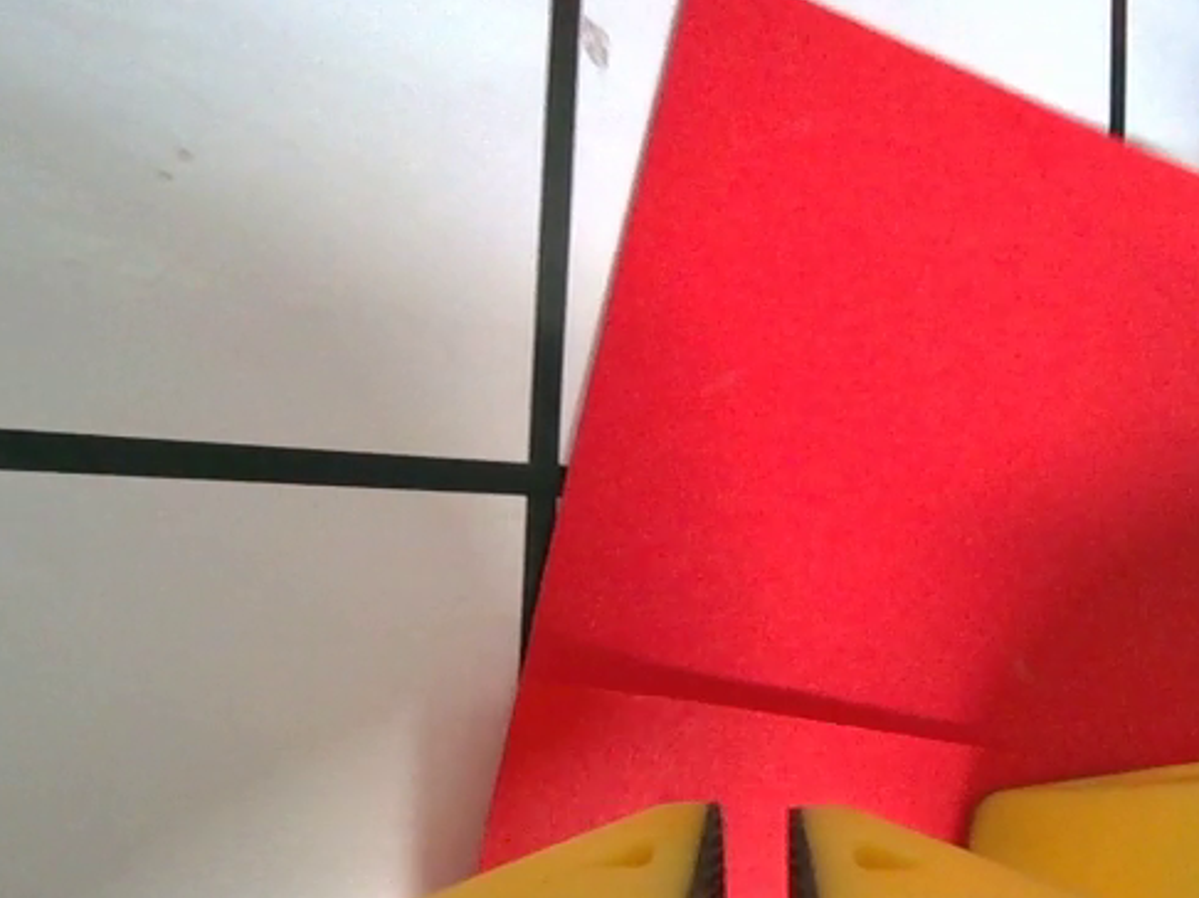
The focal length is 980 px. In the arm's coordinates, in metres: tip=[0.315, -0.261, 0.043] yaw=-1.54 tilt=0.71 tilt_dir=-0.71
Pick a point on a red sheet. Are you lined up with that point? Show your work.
Red sheet: at (891, 524)
Where the gripper would land if it went straight down: (630, 781)
Error right in the picture ≈ 0.037 m
Error up in the picture ≈ 0.032 m
Picture right, in the arm's axes = (cos(yaw), sin(yaw)) = (cos(-1.54), sin(-1.54)) = (0.031, -1.000)
Picture up, in the arm's axes = (-sin(yaw), cos(yaw)) = (1.000, 0.031)
Move = error right × picture right + error up × picture up = 0.037 × (0.031, -1.000) + 0.032 × (1.000, 0.031) = (0.033, -0.036) m
Goal = tip + move = (0.315, -0.261) + (0.033, -0.036) = (0.348, -0.297) m
Distance to move = √(0.033² + (-0.036)²) = 0.049 m
Lined up (within 0.02 m)? 0.049 ≥ 0.02, so no
